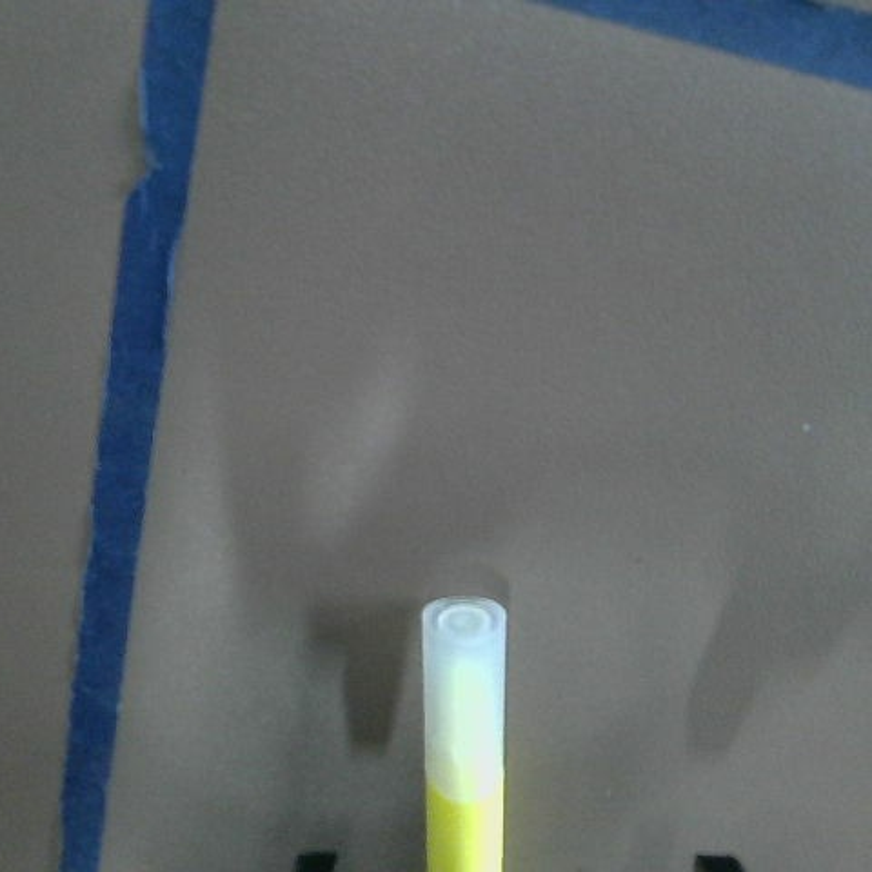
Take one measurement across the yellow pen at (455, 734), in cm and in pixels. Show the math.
Physical size ≈ 1.5 cm
Opposite edges: (426, 734), (502, 734)
Size in pixels = 502 - 426 = 76 px
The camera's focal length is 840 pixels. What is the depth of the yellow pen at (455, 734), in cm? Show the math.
Depth = focal length · physical size / size in pixels = 840 · 1.5 / 76 = 16.6 cm
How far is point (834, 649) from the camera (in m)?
0.163
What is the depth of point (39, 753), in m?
0.177
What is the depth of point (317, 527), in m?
0.158
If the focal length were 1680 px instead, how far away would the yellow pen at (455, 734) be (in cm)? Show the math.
Depth = focal length · physical size / size in pixels = 1680 · 1.5 / 76 = 33.2 cm
